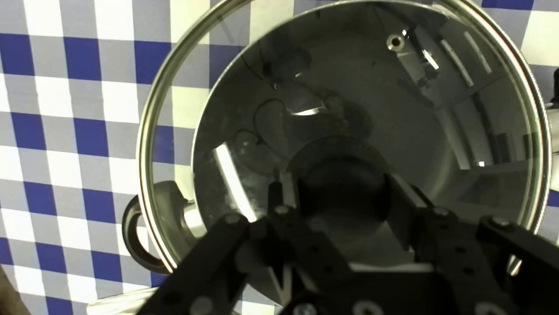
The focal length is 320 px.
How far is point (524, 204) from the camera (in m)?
0.193
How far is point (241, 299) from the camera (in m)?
0.403
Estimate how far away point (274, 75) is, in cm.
19.7
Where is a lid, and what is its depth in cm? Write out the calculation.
Position in the image: (391, 81)
Edge pixels: (138, 140), (540, 98)
Size in pixels = √((540 - 138)² + (140 - 98)²) = 404 px
Physical size ≈ 23.9 cm
Depth = focal length · physical size / size in pixels = 320 · 23.9 / 404 = 18.9 cm
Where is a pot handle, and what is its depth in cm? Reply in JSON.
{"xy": [150, 263], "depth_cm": 26.7}
